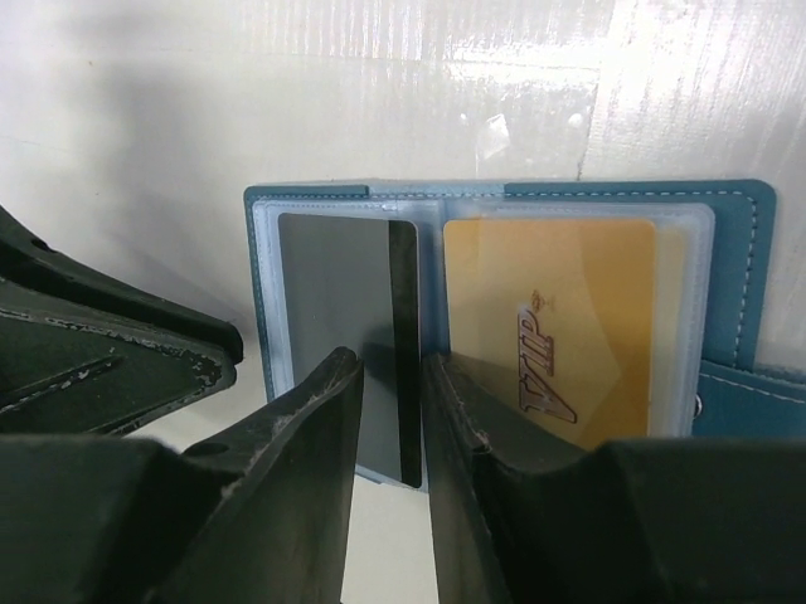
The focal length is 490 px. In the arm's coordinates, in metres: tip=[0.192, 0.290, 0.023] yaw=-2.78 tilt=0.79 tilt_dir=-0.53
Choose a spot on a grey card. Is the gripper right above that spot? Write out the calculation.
Grey card: pixel (350, 290)
Where the gripper would land: (393, 365)
Gap right in the picture ~ -0.014 m
Gap up in the picture ~ 0.022 m
Picture right, in the arm's axes = (cos(yaw), sin(yaw)) = (cos(-2.78), sin(-2.78)) = (-0.935, -0.354)
Picture up, in the arm's axes = (-sin(yaw), cos(yaw)) = (0.354, -0.935)
Move = gap right * picture right + gap up * picture up = -0.014 * (-0.935, -0.354) + 0.022 * (0.354, -0.935) = (0.021, -0.016) m
Target = tip + move = (0.192, 0.290) + (0.021, -0.016) = (0.213, 0.274) m
Length of the move = sqrt(0.021**2 + (-0.016)**2) = 0.026 m
Lined up (within 0.02 m)? 0.026 >= 0.02, so no
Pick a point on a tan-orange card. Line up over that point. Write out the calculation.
Tan-orange card: pixel (552, 296)
Where the gripper would land: (393, 365)
Gap right in the picture ~ 0.048 m
Gap up in the picture ~ 0.031 m
Picture right, in the arm's axes = (cos(yaw), sin(yaw)) = (cos(-2.78), sin(-2.78)) = (-0.935, -0.354)
Picture up, in the arm's axes = (-sin(yaw), cos(yaw)) = (0.354, -0.935)
Move = gap right * picture right + gap up * picture up = 0.048 * (-0.935, -0.354) + 0.031 * (0.354, -0.935) = (-0.034, -0.046) m
Target = tip + move = (0.192, 0.290) + (-0.034, -0.046) = (0.158, 0.244) m
Length of the move = sqrt((-0.034)**2 + (-0.046)**2) = 0.057 m
Already lined up (within 0.02 m)? 0.057 >= 0.02, so no
